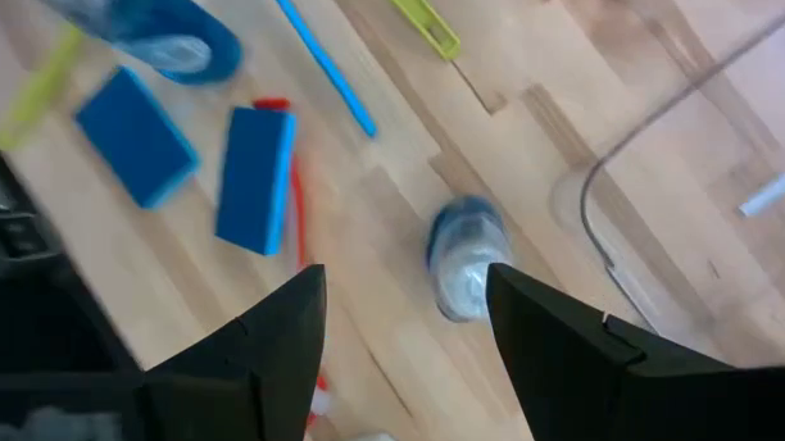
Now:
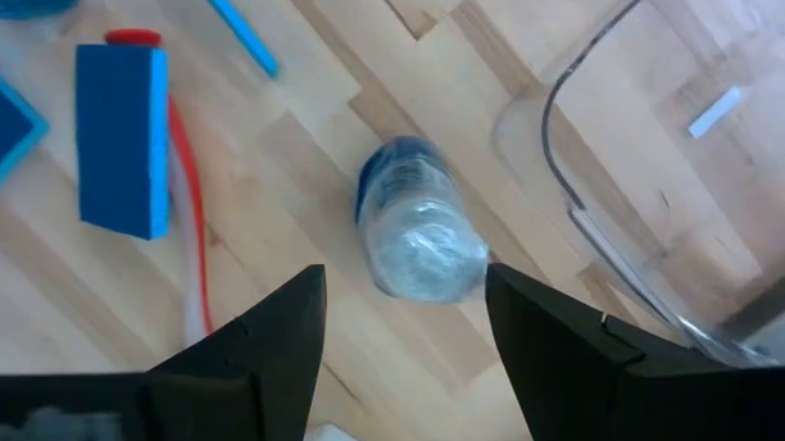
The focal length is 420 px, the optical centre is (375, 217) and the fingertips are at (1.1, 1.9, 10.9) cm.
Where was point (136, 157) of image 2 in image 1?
[265, 192]
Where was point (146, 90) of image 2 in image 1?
[279, 144]
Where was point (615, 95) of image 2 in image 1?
[666, 171]
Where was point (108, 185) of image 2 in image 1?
[240, 211]
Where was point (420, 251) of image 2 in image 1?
[472, 280]
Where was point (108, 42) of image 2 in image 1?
[254, 106]
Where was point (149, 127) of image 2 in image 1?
[275, 170]
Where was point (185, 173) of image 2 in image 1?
[296, 208]
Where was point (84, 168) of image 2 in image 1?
[223, 197]
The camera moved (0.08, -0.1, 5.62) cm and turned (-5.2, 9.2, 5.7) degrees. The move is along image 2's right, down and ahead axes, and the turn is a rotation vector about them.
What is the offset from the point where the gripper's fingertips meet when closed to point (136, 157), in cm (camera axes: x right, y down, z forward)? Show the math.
Match in image 1: (265, 192)
Lens distortion: small
Without the rotation = (265, 192) rotated by (5.2, -9.2, -5.7) degrees = (184, 166)
Disparity in x = 184 - 136 = 48 px
Pixels from centre = 184 - 375 = -191 px
Depth = (focal length * move right - pixels from centre * move ahead) / disparity = (420 * 0.08 - (-191) * 5.62) / 48 = (33.6 - (-1073.42)) / 48 = 1107.02 / 48 = 23.1 cm
Right of the camera ≈ -13.3 cm
Down from the camera ≈ -3.3 cm
From the fingertips = (right, down, depth) - fingertips = (-13.3, -3.3, 23.1) - (1.1, 1.9, 10.9) = (-14.4, -5.2, 12.2) cm
Would closing now pinch that exact spot? no
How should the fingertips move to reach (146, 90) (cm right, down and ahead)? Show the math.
Match in image 1: (279, 144)
Lens distortion: small
Without the rotation = (279, 144) rotated by (5.2, -9.2, -5.7) degrees = (193, 113)
Disparity in x = 193 - 146 = 47 px
Pixels from centre = 193 - 375 = -182 px
Depth = (focal length * move right - pixels from centre * move ahead) / disparity = (420 * 0.08 - (-182) * 5.62) / 47 = (33.6 - (-1022.84)) / 47 = 1056.44 / 47 = 22.5 cm
Right of the camera ≈ -12.4 cm
Down from the camera ≈ -6.9 cm
From the fingertips = (right, down, depth) - fingertips = (-12.4, -6.9, 22.5) - (1.1, 1.9, 10.9) = (-13.5, -8.8, 11.6) cm
Would closing now pinch that exact spot? no
